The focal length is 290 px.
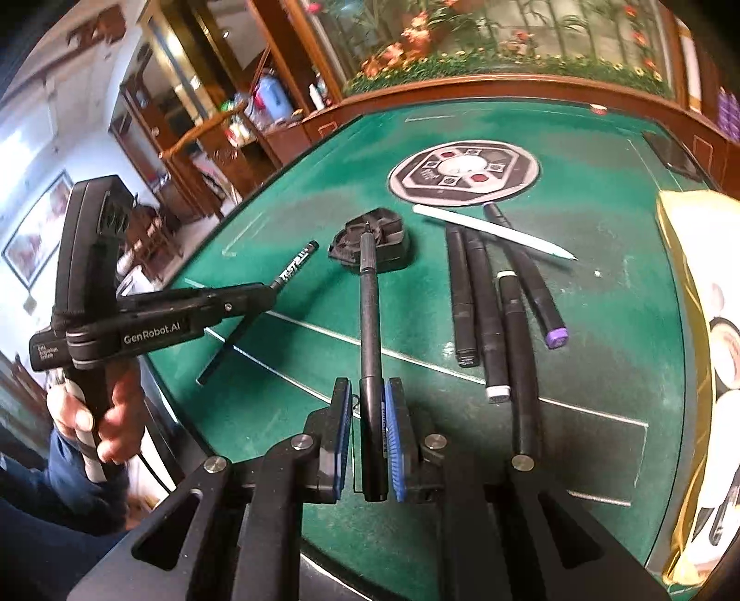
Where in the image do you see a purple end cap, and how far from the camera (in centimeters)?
[557, 337], 13.4 centimeters

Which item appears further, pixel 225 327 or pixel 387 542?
pixel 225 327

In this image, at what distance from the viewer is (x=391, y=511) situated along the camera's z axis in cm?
12.0

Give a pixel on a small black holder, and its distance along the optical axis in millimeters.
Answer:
(388,240), 219 millimeters

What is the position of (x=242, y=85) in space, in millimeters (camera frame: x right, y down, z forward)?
(-962, -1716, 1489)

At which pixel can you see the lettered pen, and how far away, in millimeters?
(296, 261), 215 millimeters

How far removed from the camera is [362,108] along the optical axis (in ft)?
4.040

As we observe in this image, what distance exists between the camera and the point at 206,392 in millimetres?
220

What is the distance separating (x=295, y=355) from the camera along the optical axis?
8.30 inches

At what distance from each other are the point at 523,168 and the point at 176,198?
4.152 m

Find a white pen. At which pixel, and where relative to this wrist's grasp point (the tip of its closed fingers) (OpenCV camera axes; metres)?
[495,231], offset (0.095, -0.097, 0.067)

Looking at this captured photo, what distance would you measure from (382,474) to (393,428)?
0.100ft

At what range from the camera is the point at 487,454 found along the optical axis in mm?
123

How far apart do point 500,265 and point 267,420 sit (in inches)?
8.03

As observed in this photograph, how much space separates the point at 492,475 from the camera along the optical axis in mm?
65

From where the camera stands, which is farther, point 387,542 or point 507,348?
point 507,348

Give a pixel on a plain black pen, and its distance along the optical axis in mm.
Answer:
(369,323), 142 mm

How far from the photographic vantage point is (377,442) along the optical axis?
4.20 inches

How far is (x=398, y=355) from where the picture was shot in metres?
0.181

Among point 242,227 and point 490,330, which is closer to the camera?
point 490,330

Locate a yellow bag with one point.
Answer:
(693, 286)

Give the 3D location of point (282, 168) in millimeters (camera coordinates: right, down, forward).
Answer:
(-189, -312, 547)

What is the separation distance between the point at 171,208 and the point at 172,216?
0.390ft
